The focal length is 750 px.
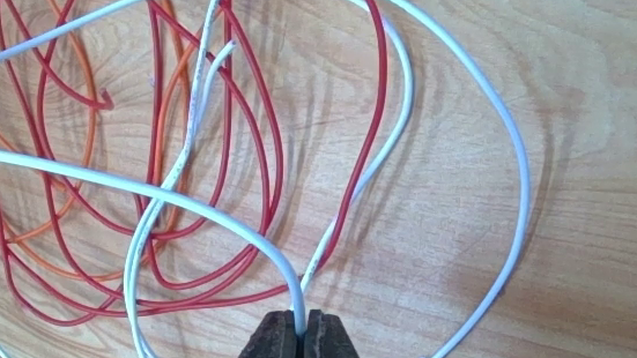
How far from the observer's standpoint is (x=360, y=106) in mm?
195

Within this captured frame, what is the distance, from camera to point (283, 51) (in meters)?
0.206

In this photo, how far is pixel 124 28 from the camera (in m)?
0.234

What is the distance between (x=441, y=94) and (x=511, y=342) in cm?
6.2

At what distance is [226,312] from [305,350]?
0.104 metres

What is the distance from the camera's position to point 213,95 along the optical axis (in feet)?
0.716

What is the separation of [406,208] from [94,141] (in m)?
0.110

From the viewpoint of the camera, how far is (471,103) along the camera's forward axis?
0.180 meters

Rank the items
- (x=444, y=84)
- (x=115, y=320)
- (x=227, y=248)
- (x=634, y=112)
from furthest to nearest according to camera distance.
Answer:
(x=115, y=320) > (x=227, y=248) > (x=444, y=84) > (x=634, y=112)

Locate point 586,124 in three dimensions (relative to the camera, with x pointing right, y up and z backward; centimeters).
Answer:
(5.9, 1.2, -16.8)

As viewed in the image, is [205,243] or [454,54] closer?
[454,54]

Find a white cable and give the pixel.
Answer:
[296, 293]

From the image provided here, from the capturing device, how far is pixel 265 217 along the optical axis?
0.208 metres

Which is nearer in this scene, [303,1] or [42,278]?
[303,1]

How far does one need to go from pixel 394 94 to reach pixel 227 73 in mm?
52

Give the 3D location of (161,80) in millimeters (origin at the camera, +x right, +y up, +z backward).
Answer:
(-47, 29, -227)

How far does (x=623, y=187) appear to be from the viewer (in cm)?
16.4

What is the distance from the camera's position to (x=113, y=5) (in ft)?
0.764
